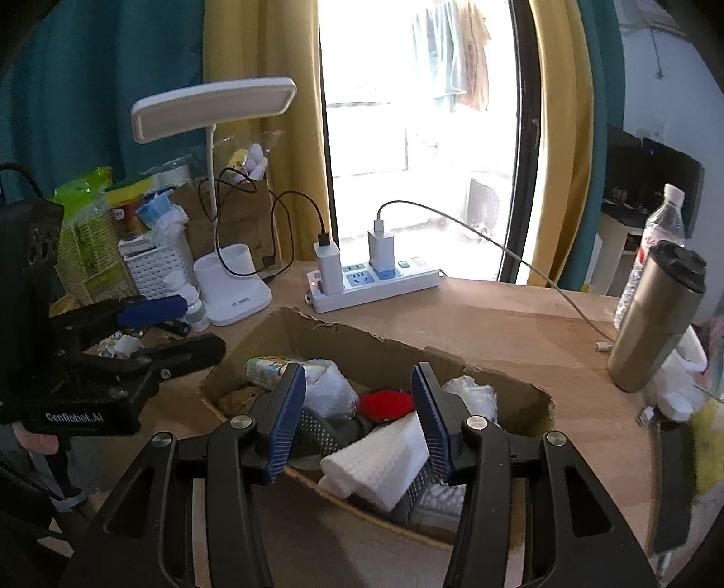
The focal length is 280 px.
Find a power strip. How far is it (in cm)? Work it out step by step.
Location: (365, 284)
Edge pixels: (306, 294), (439, 270)
Apparent size = sqrt((439 - 306)^2 + (294 - 270)^2) = 135 px
Physical size: about 19.6 cm
Distance from the camera = focal length * physical size / apparent size = 280 * 19.6 / 135 = 40.7 cm
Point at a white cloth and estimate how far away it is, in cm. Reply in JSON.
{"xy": [375, 468], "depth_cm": 13.9}
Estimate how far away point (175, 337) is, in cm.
34.3
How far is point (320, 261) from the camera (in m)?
0.34
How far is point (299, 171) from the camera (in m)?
0.48
